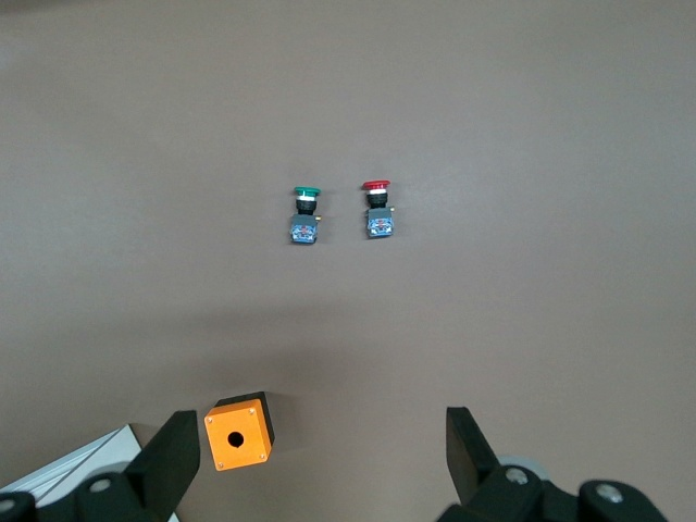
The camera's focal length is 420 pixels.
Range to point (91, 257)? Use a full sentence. From where the picture was taken, point (91, 257) is about 61.6 centimeters away.
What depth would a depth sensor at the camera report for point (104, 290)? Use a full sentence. Point (104, 290) lies at roughly 62.0 centimeters from the camera.
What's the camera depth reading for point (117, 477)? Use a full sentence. The z-distance from the camera to point (117, 477) is 10.6 centimeters.
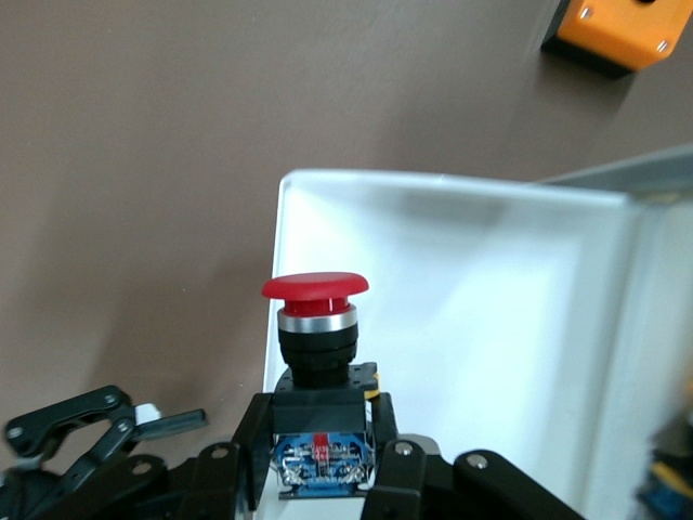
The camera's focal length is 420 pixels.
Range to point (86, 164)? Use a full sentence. From where the picture was taken, point (86, 164) is about 38.8 centimeters away.
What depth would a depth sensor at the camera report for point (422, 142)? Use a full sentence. Point (422, 142) lies at roughly 38.6 centimeters from the camera.
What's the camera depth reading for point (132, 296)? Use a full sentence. The z-distance from the camera to point (132, 296) is 40.4 centimeters.
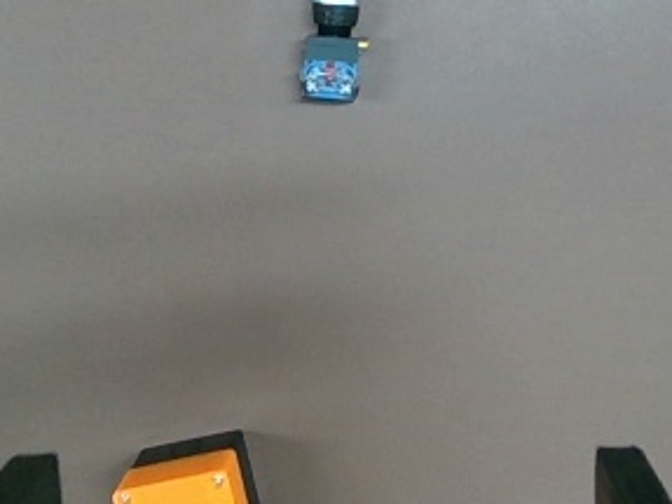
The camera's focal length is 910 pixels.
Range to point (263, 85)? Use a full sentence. From where the picture was taken, point (263, 85) is about 58.3 centimeters away.
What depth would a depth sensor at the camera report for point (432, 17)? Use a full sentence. Point (432, 17) lies at roughly 56.7 centimeters from the camera.
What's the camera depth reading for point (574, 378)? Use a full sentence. The z-distance from the camera to point (574, 378) is 61.5 centimeters.
